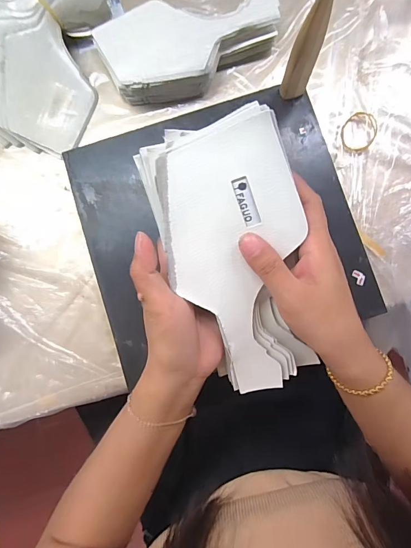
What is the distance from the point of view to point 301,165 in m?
0.385

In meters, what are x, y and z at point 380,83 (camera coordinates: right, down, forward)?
(0.224, -0.243, 0.401)

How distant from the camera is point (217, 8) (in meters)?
0.418

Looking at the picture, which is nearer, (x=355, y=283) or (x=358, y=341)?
(x=358, y=341)

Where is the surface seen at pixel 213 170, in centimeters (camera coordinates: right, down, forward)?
(0.6, -7.1, 22.2)

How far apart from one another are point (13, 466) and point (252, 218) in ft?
4.084

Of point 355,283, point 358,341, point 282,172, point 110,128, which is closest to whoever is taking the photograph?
point 282,172

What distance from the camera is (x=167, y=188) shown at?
0.228 meters

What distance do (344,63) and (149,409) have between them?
1.508ft

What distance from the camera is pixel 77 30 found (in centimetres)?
40.7

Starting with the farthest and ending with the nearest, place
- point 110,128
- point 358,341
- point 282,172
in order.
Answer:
point 110,128, point 358,341, point 282,172

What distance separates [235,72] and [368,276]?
0.999 feet

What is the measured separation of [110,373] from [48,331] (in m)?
0.088

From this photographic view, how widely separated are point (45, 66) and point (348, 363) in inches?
17.70

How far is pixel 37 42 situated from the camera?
0.374 meters

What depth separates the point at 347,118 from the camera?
40.4cm

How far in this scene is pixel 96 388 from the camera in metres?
0.398

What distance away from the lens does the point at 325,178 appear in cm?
38.1

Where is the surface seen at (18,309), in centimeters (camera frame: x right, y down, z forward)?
(-22.1, 4.1, 40.8)

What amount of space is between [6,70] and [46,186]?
0.132 metres

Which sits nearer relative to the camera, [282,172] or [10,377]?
[282,172]

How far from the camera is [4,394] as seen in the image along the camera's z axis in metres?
0.402
